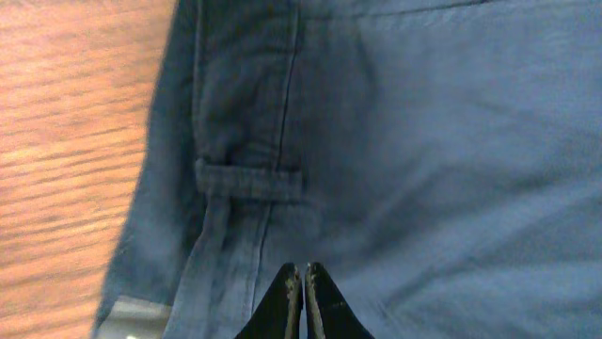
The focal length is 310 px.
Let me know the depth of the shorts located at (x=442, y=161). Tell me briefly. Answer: Looks like 14.2 cm.
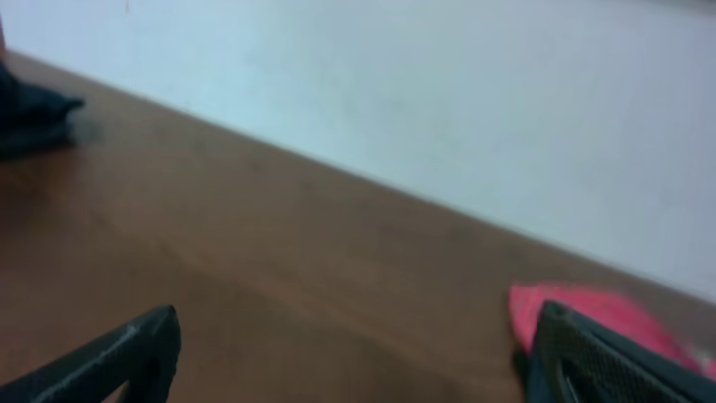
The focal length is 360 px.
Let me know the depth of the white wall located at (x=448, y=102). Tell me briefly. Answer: Looks like 53.8 cm.
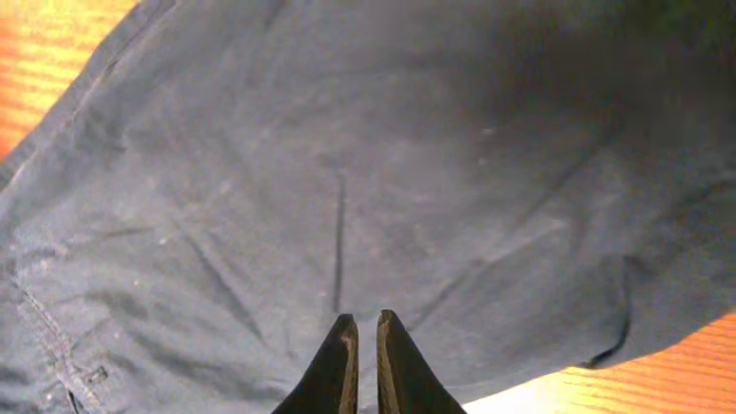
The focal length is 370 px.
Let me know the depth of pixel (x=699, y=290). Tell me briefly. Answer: Looks like 16.7 cm.
